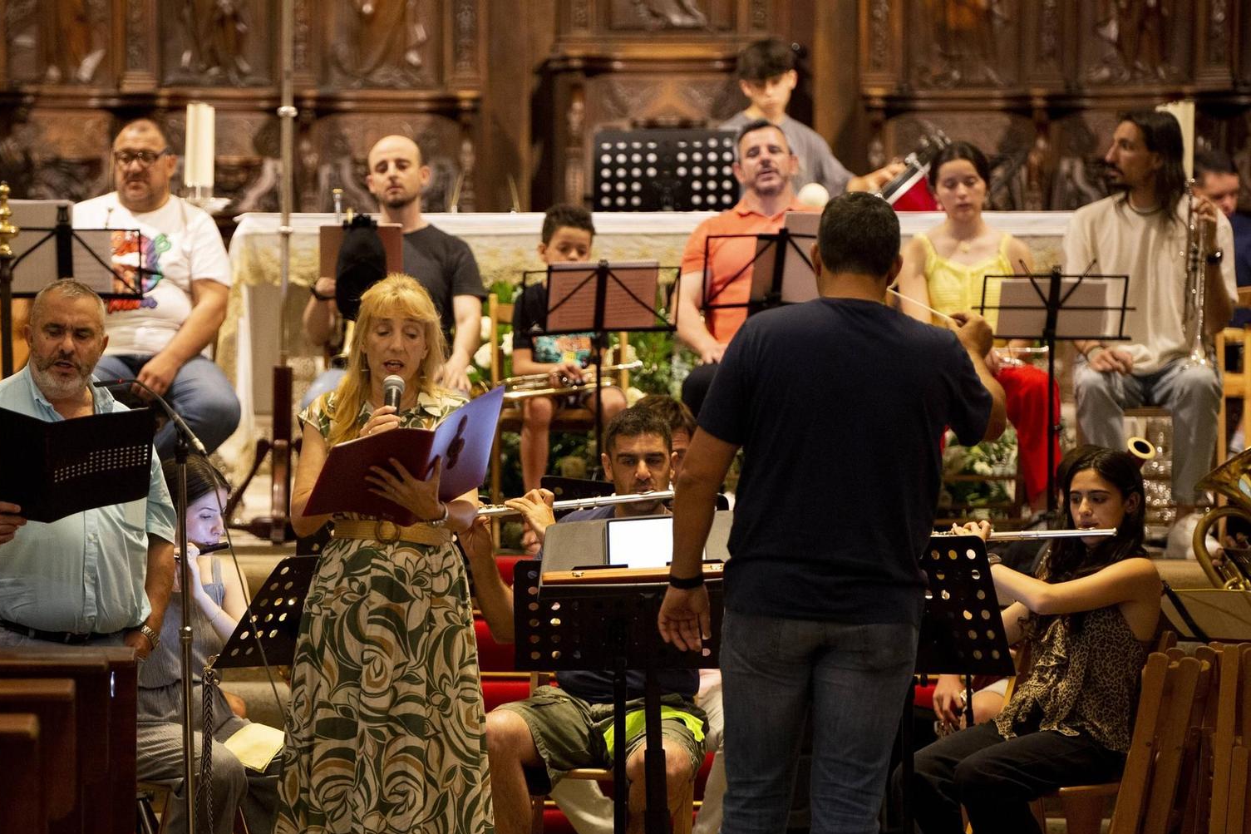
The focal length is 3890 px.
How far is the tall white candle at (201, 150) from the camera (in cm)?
1757.4
